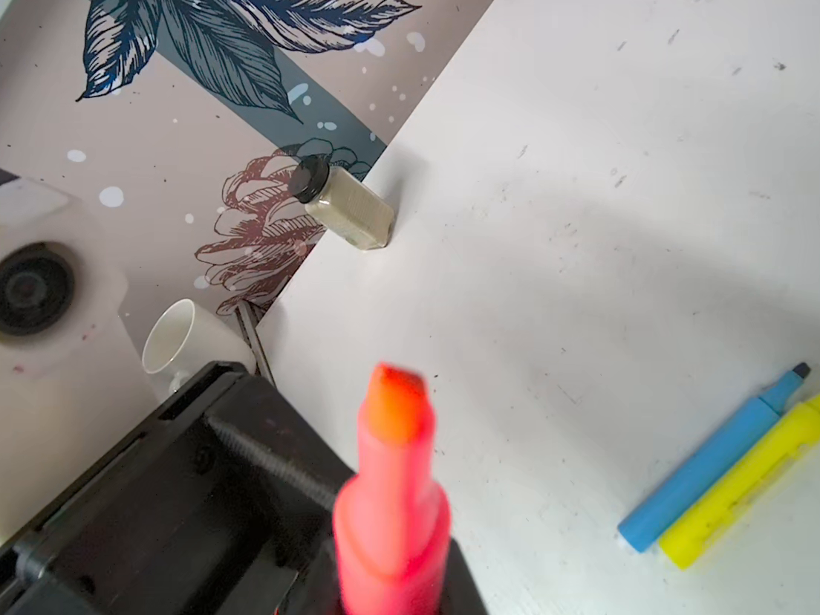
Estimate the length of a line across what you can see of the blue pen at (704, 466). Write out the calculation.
Actual size: about 11.8 cm
Opposite edges: (627, 542), (808, 367)
Apparent size = sqrt((808 - 627)^2 + (542 - 367)^2) = 252 px
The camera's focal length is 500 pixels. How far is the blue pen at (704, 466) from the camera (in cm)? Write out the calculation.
Depth = focal length * actual size / apparent size = 500 * 11.8 / 252 = 23.4 cm
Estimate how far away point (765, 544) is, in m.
0.23
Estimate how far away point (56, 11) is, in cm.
45.9
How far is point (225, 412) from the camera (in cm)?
14.7
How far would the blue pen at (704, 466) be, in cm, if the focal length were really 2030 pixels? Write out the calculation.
Depth = focal length * actual size / apparent size = 2030 * 11.8 / 252 = 95.1 cm
